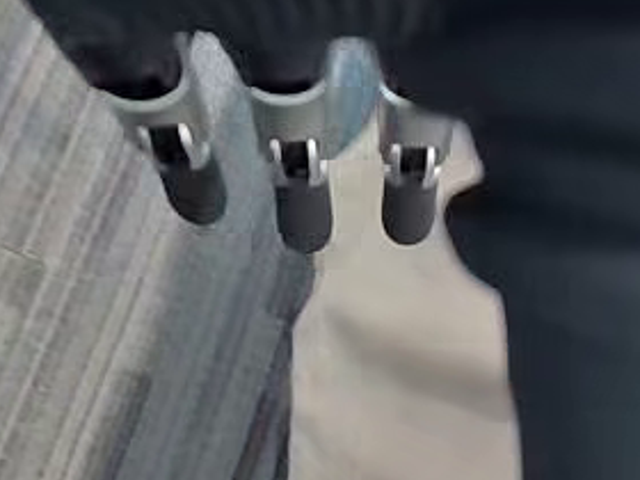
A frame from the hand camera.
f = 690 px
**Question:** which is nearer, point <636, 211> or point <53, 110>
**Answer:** Point <636, 211>.

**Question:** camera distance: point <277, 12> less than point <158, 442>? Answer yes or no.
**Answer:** Yes.

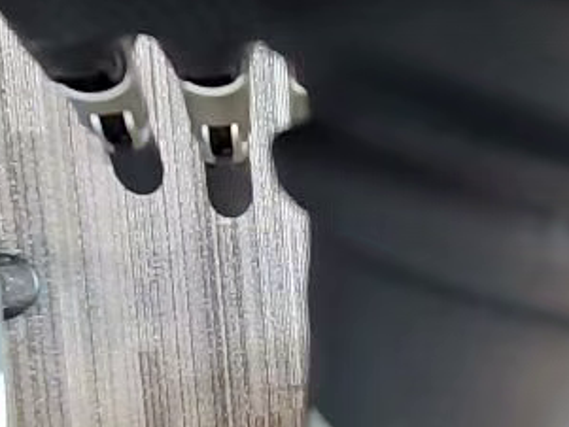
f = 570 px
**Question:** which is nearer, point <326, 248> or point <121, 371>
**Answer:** Point <326, 248>.

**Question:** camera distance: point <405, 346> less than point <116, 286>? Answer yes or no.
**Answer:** Yes.

